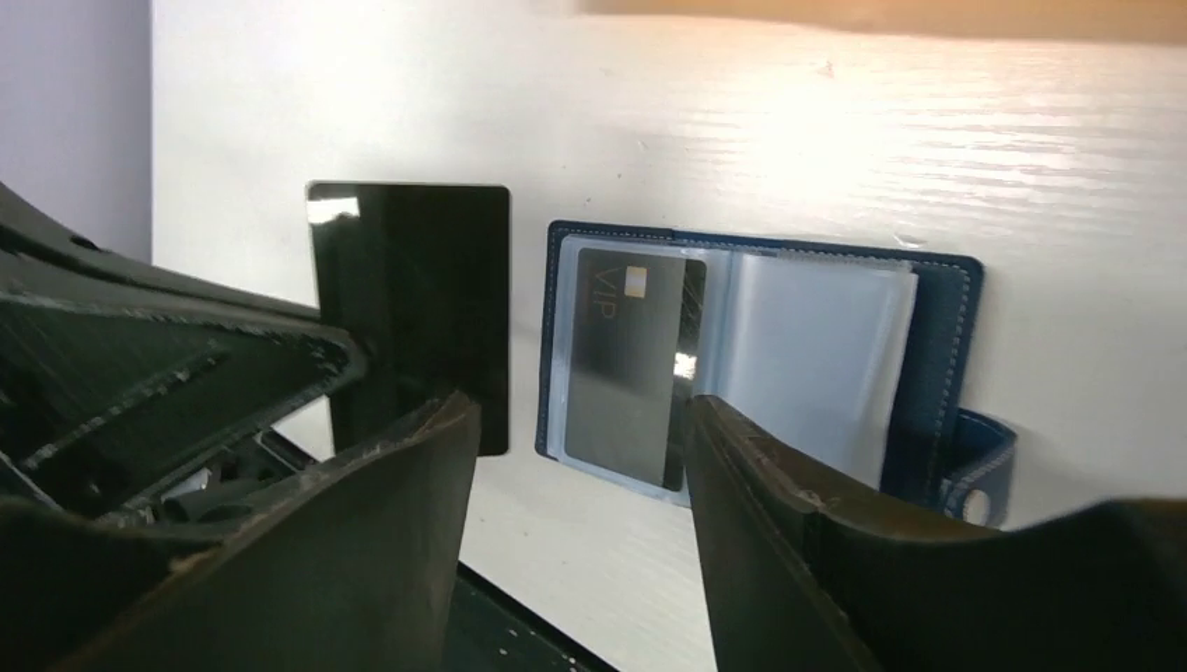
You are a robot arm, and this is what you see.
(1) Suppose this picture is shown in an ordinary, unmirrored preview. Does the dark credit card marked VIP at 623,364 appear on the left or right side of the black credit card at 409,310?
Solution: right
(2) Is the black credit card at 409,310 less or more of a hazard to an arm working on the right side of the view than to one on the left?
Solution: less
(3) If a grasp were aimed at the exact centre of this view, on which side of the card holder at 939,352 would the gripper close, right or left?
Solution: left
